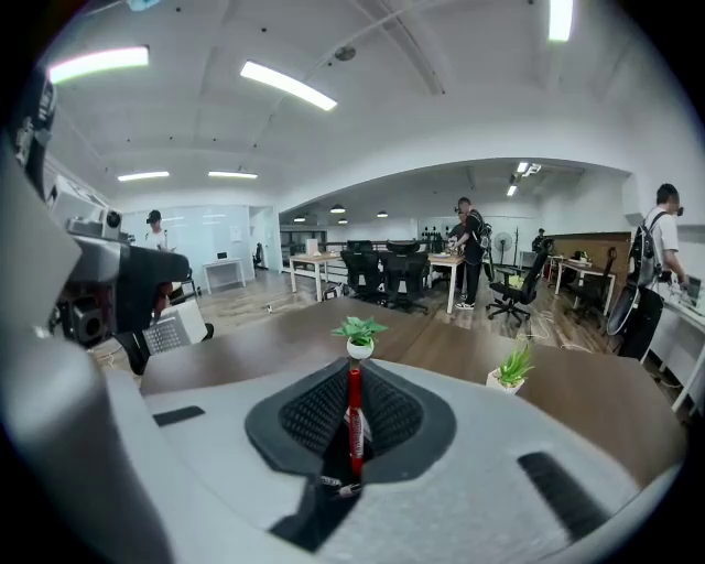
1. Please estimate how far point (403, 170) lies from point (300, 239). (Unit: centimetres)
421.6
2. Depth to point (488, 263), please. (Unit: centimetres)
212.0
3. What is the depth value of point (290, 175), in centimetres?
453.9
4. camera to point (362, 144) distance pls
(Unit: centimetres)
274.4
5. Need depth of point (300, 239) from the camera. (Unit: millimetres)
5599
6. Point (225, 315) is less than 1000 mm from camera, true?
nope
